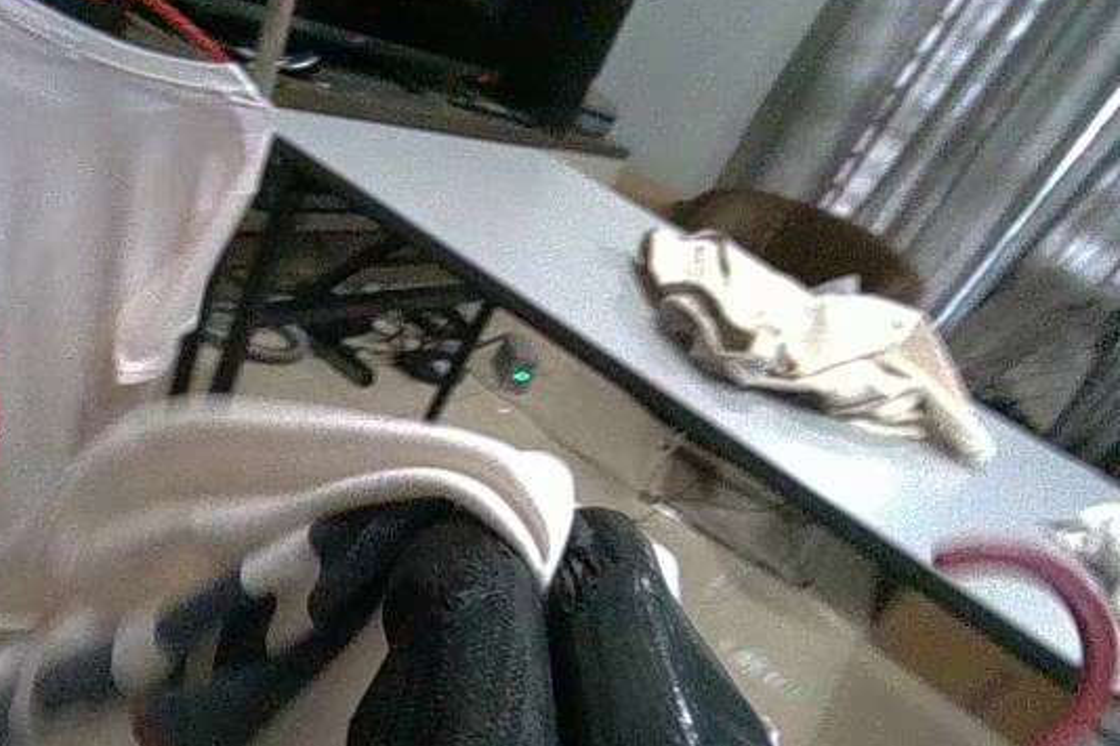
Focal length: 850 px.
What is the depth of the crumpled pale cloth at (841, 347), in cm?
85.7
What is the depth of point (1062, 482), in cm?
91.3
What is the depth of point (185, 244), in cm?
66.7
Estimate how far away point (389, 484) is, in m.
0.095
